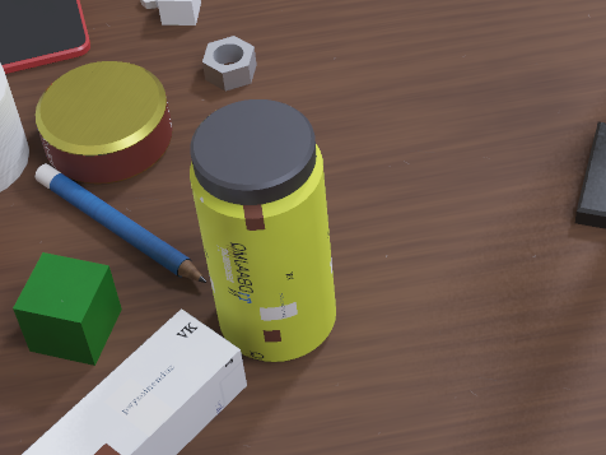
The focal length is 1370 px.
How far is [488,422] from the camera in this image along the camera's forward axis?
74.3cm

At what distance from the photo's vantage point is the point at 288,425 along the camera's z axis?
2.464 feet

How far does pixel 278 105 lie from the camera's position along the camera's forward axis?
0.699 meters

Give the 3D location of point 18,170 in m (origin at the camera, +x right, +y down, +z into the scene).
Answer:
(-0.184, -0.037, 0.885)

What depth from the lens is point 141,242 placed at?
0.829 meters

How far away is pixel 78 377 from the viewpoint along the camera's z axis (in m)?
0.782

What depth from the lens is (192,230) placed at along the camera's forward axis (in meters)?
0.848

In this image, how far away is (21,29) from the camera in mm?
970

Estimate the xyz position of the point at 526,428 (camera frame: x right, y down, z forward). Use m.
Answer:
(0.121, 0.109, 0.738)

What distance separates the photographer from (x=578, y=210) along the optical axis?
818mm
